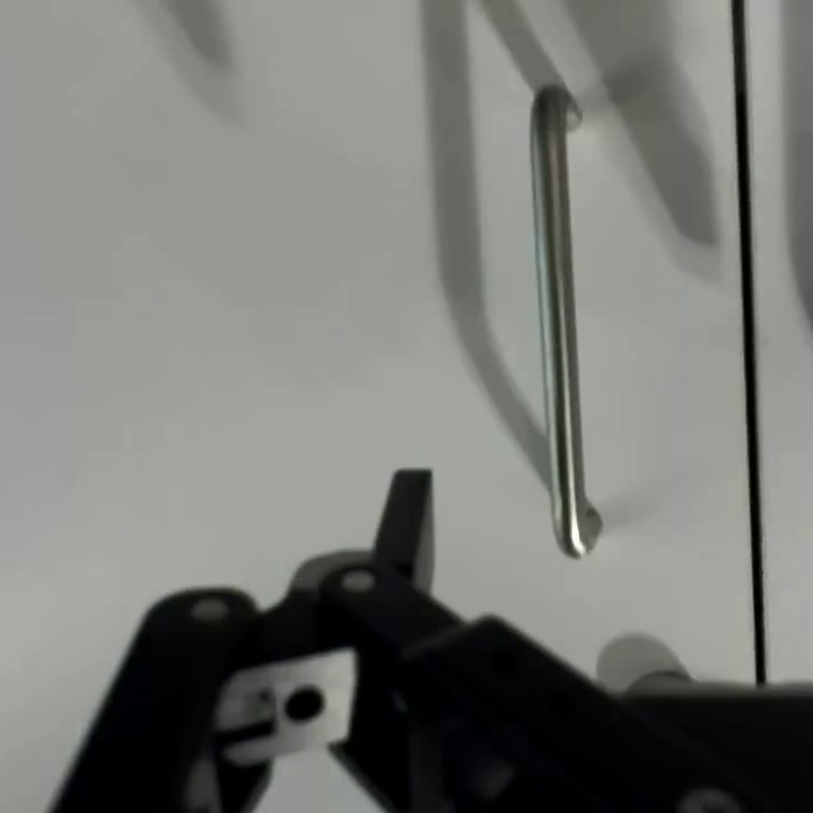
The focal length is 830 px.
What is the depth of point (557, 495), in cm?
20.3
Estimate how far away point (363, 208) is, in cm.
21.7
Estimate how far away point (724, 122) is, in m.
0.201
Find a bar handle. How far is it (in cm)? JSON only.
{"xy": [554, 108], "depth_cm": 18.7}
